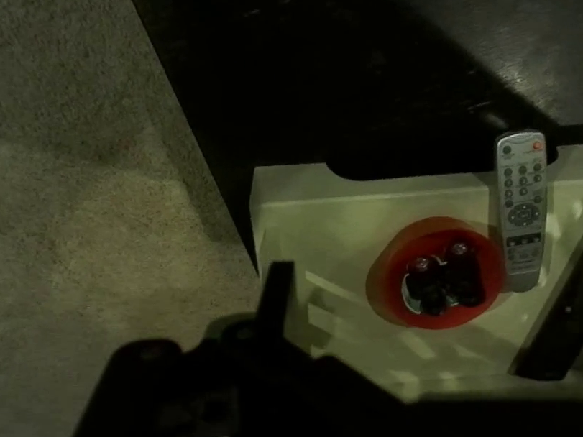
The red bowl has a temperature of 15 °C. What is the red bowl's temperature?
15 °C
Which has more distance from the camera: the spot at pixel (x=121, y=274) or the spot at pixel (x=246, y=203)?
spot at pixel (x=121, y=274)
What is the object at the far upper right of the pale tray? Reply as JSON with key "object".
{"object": "remote control"}
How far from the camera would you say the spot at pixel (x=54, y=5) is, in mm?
896
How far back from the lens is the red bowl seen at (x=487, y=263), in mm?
497
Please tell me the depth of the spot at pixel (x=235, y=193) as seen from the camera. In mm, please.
600
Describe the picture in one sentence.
A dim view from above shows a pale tray holding a red bowl with dark objects in it and a grey remote, beside a speckled floor-like surface, with a dark gripper in front.
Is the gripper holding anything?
The gripper does not appear to be holding anything.
